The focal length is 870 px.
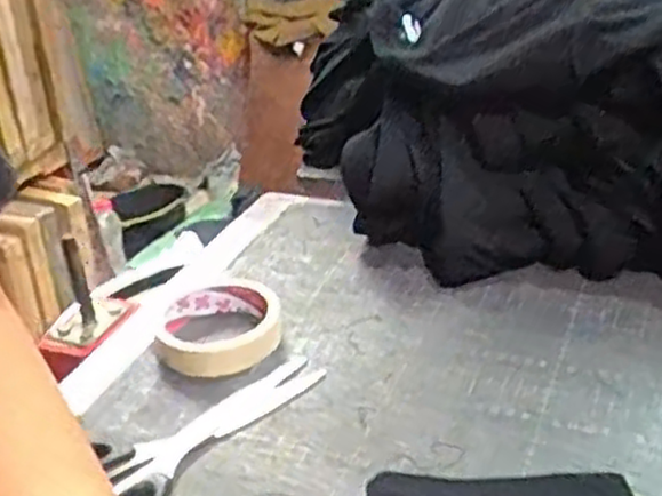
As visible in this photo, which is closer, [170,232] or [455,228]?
[455,228]

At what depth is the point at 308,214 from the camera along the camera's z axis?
0.827m

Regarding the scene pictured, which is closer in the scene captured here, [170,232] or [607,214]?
[607,214]

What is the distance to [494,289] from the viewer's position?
67.5 cm

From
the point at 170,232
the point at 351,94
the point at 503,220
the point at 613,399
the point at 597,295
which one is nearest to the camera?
the point at 613,399

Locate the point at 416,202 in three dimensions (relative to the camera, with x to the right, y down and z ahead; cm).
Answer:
(7.6, -4.0, 77.4)

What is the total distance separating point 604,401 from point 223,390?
25.4 cm

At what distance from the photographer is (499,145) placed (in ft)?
2.312

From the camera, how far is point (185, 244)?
195.8 cm

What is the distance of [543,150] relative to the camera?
2.217ft

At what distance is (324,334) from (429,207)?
0.179m

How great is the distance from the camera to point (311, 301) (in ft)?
2.262

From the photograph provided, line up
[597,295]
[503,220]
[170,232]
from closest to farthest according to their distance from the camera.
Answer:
[597,295] → [503,220] → [170,232]

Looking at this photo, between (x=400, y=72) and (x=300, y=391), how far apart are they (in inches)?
12.00

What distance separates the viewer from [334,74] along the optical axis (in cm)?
87.1

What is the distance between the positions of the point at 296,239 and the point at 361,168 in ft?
0.289

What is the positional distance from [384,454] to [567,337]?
0.562 ft

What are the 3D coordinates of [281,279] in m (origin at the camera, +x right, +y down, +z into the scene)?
(-0.041, 0.026, 0.721)

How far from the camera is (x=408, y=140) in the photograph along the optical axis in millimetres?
757

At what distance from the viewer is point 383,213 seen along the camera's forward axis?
2.584 ft

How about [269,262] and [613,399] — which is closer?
[613,399]

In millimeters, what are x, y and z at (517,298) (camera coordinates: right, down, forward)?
(143, 39, 664)

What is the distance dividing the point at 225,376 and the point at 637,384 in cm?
28.0
